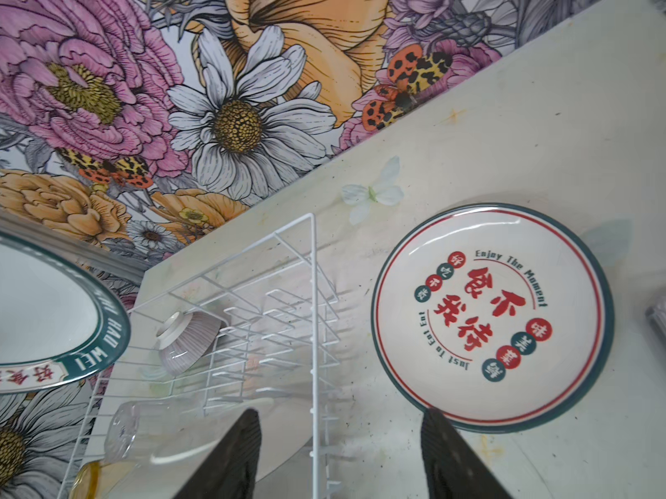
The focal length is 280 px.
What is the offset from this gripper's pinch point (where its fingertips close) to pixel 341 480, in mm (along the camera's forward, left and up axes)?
(185, -8, -167)

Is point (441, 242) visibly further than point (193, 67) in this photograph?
No

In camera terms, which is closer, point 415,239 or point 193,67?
point 415,239

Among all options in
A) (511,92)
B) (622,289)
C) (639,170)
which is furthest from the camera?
(511,92)

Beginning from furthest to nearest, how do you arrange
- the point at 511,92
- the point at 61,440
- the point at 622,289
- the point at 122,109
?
the point at 61,440 → the point at 122,109 → the point at 511,92 → the point at 622,289

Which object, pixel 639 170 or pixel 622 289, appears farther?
pixel 639 170

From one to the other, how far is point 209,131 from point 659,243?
0.583m

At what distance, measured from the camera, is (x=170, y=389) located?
522 mm

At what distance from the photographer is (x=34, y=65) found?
0.425 m

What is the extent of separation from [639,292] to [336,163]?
1.342 feet

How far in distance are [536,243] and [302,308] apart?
0.293 m

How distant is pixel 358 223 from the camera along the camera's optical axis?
41.1 centimetres

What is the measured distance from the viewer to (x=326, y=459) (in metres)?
0.294

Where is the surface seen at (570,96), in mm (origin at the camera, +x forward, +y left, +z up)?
(303, -256, 154)

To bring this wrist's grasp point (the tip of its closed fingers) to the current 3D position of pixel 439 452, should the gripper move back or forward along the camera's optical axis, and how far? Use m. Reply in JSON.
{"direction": "back", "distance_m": 0.020}

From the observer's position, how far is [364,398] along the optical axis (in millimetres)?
298

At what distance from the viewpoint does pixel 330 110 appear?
472 millimetres

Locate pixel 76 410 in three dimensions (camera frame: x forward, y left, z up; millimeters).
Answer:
(692, 636, -374)

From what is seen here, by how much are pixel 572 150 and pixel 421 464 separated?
1.048 ft

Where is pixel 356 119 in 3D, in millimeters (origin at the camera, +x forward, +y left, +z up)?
(485, -41, 205)

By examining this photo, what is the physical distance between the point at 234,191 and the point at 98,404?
63.8cm

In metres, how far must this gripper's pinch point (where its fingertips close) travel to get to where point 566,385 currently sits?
0.201

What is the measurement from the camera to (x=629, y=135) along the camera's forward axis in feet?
0.834

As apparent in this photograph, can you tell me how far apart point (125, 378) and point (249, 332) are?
17.57 inches

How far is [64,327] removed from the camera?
23.3cm

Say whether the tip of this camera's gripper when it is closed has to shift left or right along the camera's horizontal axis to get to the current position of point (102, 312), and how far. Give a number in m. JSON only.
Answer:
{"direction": "left", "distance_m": 0.185}

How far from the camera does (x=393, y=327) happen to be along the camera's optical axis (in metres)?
0.298
